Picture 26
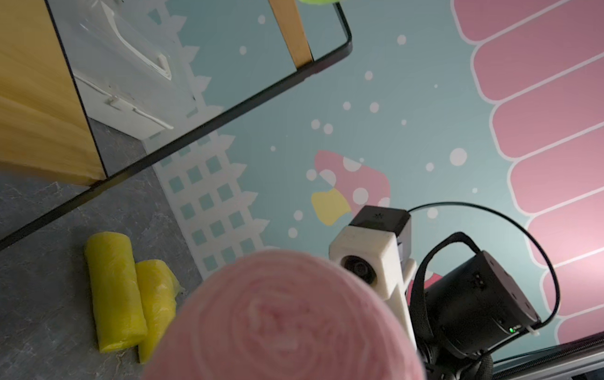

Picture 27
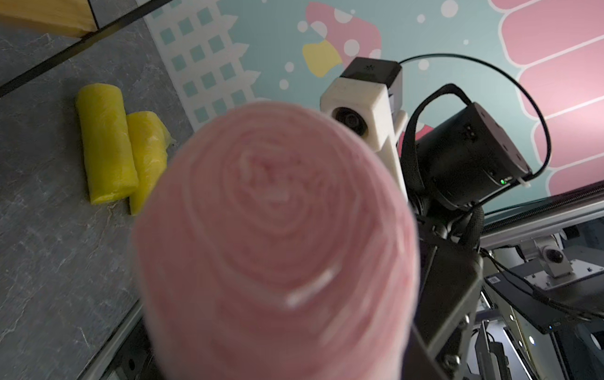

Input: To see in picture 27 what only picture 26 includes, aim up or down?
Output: up
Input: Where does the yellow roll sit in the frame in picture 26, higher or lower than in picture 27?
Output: lower
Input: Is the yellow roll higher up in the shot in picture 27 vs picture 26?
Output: yes
